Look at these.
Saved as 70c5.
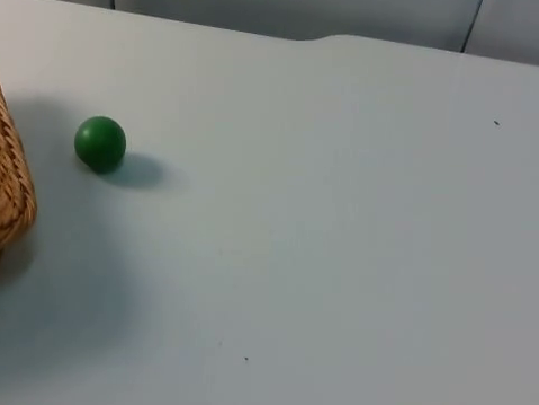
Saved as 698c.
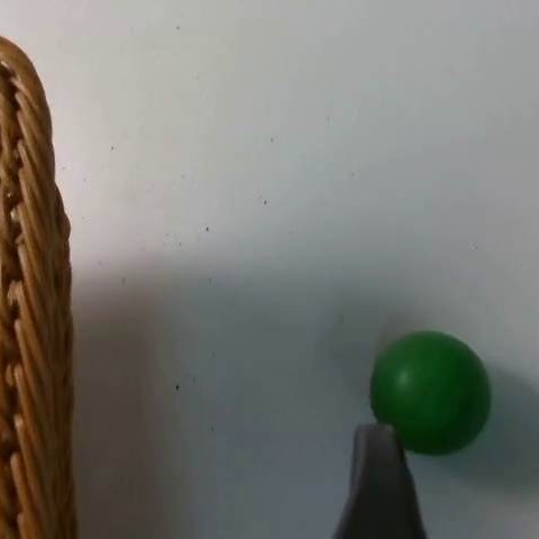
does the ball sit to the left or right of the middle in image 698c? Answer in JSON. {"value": "right"}
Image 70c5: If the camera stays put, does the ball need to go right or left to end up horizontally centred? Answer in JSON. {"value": "right"}
